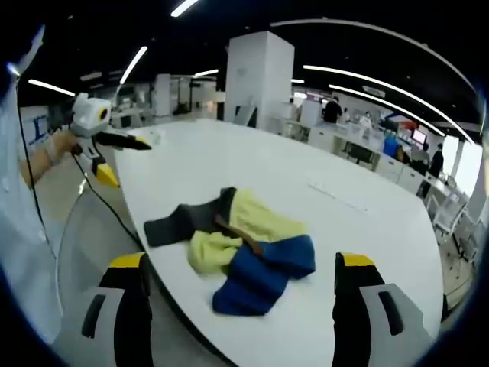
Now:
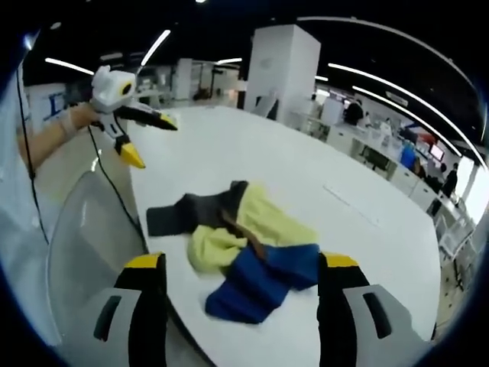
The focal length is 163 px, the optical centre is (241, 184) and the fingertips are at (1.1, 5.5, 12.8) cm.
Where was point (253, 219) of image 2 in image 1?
[245, 220]
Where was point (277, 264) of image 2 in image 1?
[273, 258]
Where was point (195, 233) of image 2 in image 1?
[193, 239]
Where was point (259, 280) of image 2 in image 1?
[259, 275]
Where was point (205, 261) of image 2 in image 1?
[205, 263]
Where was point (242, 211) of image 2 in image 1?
[234, 214]
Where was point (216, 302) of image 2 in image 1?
[222, 300]
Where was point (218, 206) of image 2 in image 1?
[212, 213]
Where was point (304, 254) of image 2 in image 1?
[297, 245]
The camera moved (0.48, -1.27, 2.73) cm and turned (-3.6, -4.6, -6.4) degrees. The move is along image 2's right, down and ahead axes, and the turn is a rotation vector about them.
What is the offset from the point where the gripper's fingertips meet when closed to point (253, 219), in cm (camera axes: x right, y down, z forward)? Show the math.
In image 1: (245, 220)
Lens distortion: small
Corrected for the turn = (245, 220) rotated by (3.6, 4.6, 6.4) degrees = (255, 210)
Parallax in y = 210 − 219 = -9 px, too small to triangulate
Depth ≈ 34.8 cm
Right of the camera ≈ 2.6 cm
Down from the camera ≈ 7.8 cm
Offset = (right, down, depth) − fingertips = (2.6, 7.8, 34.8) − (1.1, 5.5, 12.8) = (1.5, 2.3, 22.0) cm
Between the fingers? no
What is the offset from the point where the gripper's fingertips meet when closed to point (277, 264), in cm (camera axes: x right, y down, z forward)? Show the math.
In image 1: (273, 258)
Lens distortion: too large to triangulate
Depth ≈ 24.9 cm
Right of the camera ≈ 6.2 cm
Down from the camera ≈ 13.8 cm
Offset = (right, down, depth) − fingertips = (6.2, 13.8, 24.9) − (1.1, 5.5, 12.8) = (5.1, 8.3, 12.1) cm
Between the fingers? no
